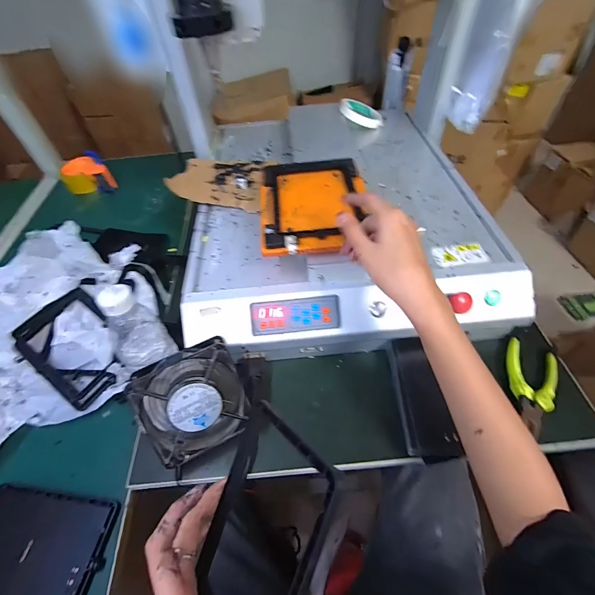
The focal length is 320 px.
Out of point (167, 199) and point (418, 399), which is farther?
point (167, 199)

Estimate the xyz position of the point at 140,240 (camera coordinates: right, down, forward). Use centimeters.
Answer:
(-33.1, -12.1, 67.2)

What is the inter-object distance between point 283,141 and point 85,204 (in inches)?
22.11

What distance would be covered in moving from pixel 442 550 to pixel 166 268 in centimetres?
63.5

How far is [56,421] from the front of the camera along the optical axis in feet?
1.463

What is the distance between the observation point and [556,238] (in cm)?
170.5

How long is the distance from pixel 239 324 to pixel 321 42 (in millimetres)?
2083

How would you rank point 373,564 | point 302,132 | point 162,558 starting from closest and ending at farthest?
point 162,558 → point 373,564 → point 302,132

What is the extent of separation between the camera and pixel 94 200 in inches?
33.54

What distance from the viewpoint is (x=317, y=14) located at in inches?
68.09

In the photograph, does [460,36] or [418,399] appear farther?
[460,36]

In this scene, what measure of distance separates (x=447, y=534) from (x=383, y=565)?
0.101 meters

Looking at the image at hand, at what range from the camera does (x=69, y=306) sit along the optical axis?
1.718 feet

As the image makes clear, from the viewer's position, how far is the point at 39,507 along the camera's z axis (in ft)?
1.269

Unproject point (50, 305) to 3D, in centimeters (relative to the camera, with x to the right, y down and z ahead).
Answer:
(-39.9, 1.3, 51.3)

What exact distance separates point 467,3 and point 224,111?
55.88 inches

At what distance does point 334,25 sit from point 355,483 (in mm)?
2203

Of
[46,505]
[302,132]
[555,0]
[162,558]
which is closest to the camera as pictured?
[162,558]

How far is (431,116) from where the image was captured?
635 mm

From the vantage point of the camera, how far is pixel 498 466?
0.274 metres

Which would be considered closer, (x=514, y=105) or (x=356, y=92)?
(x=514, y=105)

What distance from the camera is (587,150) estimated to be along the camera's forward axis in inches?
62.96

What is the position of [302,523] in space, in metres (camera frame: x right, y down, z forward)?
(0.014, 0.653, 0.921)
